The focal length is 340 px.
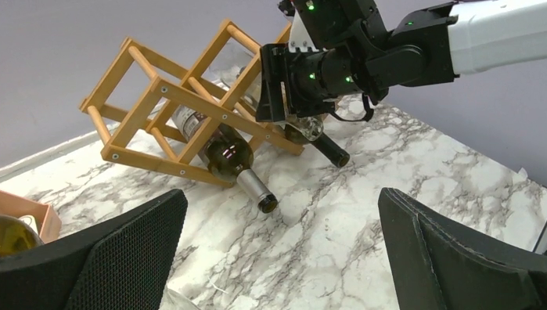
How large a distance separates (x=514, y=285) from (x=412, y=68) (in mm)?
287

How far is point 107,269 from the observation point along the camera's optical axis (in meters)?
0.090

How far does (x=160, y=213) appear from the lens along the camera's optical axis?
0.123 meters

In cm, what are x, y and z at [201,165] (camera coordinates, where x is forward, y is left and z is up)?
(56.1, 11.6, -1.7)

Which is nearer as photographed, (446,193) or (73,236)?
(73,236)

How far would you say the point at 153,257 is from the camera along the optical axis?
118 millimetres

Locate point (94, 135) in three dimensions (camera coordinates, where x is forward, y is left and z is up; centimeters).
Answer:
(69.2, 35.2, 3.9)

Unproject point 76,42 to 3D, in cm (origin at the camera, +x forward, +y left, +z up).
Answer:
(60.3, 33.8, 19.3)

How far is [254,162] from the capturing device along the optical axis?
25.62 inches

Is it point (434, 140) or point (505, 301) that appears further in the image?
point (434, 140)

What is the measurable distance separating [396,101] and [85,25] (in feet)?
2.237

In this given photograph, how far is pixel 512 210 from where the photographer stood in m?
0.576

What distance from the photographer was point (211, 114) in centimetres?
47.7

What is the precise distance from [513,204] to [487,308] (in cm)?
65.7

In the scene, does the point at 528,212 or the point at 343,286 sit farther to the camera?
the point at 528,212

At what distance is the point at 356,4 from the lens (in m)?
0.318

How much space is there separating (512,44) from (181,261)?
1.559ft

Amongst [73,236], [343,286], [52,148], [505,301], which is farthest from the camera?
[52,148]

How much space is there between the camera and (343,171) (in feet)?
2.091

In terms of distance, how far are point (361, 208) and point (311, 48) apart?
11.22 inches

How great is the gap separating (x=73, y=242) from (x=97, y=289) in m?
0.014

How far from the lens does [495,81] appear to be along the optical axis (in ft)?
2.116

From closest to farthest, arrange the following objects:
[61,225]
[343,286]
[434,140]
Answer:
[343,286] < [61,225] < [434,140]
